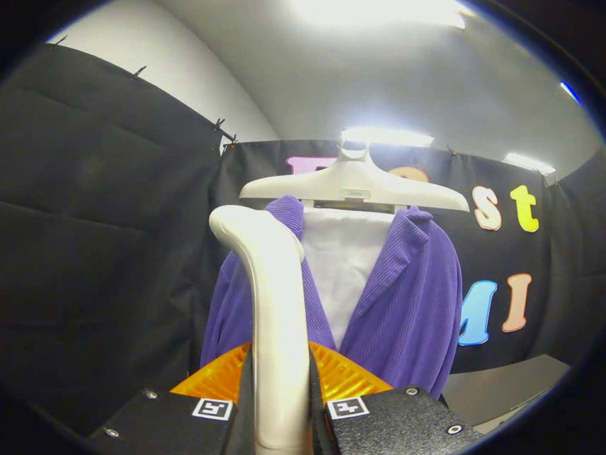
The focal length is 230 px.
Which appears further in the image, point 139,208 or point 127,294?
point 139,208

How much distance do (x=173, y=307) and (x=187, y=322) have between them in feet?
0.300

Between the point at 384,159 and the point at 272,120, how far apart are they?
2479 millimetres

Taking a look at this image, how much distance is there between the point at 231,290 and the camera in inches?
11.85

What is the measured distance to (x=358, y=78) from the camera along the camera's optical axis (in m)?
1.944

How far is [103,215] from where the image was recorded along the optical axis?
514 mm

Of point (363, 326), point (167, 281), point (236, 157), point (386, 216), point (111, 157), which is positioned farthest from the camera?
point (236, 157)

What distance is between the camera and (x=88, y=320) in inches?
16.04

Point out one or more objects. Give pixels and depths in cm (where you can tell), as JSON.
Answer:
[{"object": "steamer handle", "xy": [275, 332], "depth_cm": 10.7}, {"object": "white hanger", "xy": [355, 185]}, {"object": "purple jacket", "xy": [406, 311], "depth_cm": 25.0}]

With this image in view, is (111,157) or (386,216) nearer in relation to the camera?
(386,216)

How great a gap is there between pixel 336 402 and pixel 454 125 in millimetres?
3222

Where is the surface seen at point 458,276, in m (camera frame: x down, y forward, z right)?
(0.074, 0.276, 0.228)

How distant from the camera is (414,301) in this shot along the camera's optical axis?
9.83 inches

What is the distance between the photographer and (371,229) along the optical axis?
1.015 ft

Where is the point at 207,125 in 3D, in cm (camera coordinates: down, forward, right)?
(-64.0, 106.4, -49.1)

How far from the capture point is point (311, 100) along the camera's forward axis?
2.443 metres

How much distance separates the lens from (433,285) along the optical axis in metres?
0.265

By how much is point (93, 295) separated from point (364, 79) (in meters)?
2.865
